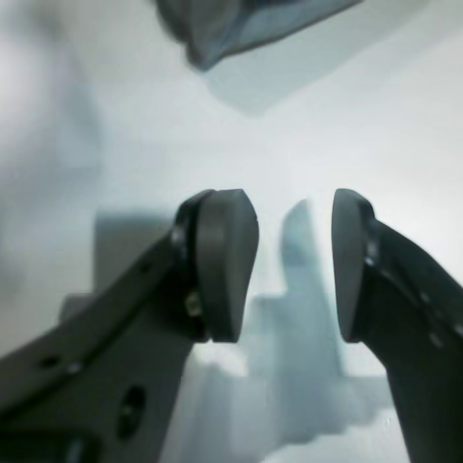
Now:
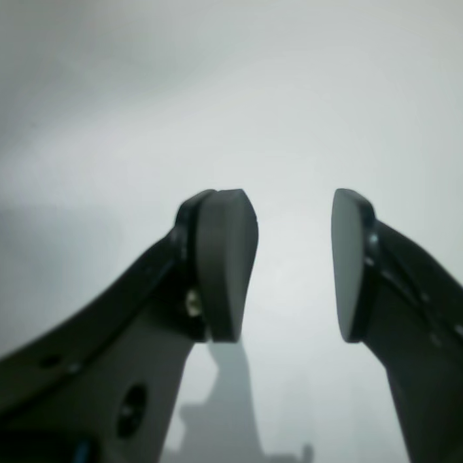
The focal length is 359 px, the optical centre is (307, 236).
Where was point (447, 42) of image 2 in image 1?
out of view
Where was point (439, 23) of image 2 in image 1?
out of view
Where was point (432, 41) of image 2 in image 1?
out of view
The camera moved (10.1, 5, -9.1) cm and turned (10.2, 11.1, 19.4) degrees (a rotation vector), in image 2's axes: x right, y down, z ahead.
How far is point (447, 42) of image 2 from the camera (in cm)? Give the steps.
Same point in image 1: out of view, so can't triangulate
Depth by eye ≈ 31.6 cm
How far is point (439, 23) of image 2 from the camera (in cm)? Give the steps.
Same point in image 1: out of view, so can't triangulate
Depth by eye ≈ 31.9 cm
